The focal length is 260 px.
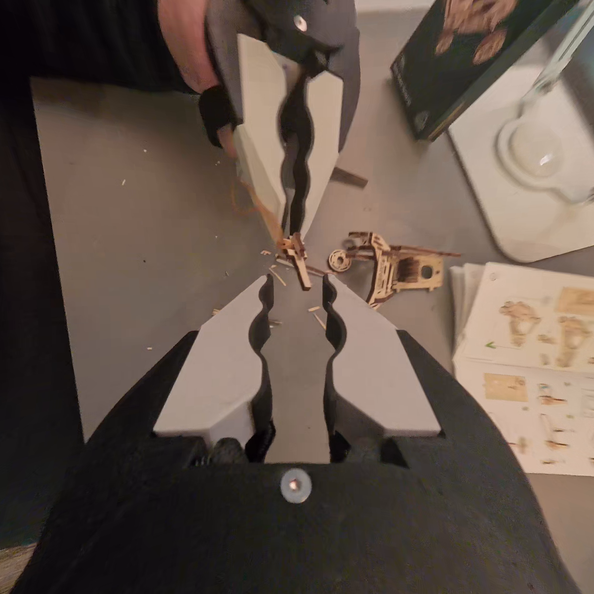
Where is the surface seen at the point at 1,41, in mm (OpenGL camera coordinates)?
(-231, 199, -213)

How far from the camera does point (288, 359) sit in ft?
0.71

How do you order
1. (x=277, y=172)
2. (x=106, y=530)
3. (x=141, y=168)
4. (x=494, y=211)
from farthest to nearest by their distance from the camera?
(x=494, y=211), (x=141, y=168), (x=277, y=172), (x=106, y=530)

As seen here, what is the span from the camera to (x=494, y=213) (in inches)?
10.64

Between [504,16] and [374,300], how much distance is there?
0.23 metres

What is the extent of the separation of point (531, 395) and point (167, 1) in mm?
397

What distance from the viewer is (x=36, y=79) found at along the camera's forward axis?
9.71 inches

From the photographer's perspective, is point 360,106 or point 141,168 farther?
point 360,106

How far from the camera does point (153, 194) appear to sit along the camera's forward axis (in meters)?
0.24

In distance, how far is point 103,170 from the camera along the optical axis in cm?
23.6

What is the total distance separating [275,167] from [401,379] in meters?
0.13

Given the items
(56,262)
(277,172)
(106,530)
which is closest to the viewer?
(106,530)

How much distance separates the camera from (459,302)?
235 mm

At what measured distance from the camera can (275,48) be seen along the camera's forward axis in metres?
0.15

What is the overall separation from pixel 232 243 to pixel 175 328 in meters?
0.09

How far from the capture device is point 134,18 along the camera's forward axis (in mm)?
194

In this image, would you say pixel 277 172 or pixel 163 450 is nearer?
pixel 163 450

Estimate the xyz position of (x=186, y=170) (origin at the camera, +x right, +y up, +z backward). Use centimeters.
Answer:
(-10.1, 11.5, -24.6)

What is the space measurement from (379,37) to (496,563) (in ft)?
1.43

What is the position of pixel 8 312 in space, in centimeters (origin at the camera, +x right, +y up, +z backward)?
(-21.9, -1.2, -20.2)

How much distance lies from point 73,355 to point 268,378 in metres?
0.20

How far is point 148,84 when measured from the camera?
9.44 inches

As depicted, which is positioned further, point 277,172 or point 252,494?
point 277,172
